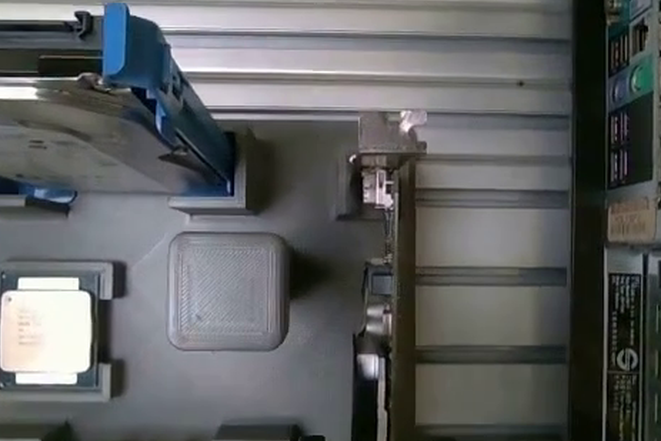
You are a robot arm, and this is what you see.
gripper aperture needed for the square grey block at [229, 277]?
[A] 15 mm
[B] 29 mm
[B] 29 mm
What is the depth value of the square grey block at [229, 277]?
[A] 260 mm
[B] 965 mm
[C] 501 mm
[D] 135 mm
[D] 135 mm
